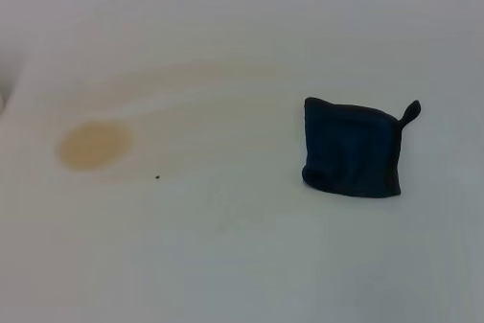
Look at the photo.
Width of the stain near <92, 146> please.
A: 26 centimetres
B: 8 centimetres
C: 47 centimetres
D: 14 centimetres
B
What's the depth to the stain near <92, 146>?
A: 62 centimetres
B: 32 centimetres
A
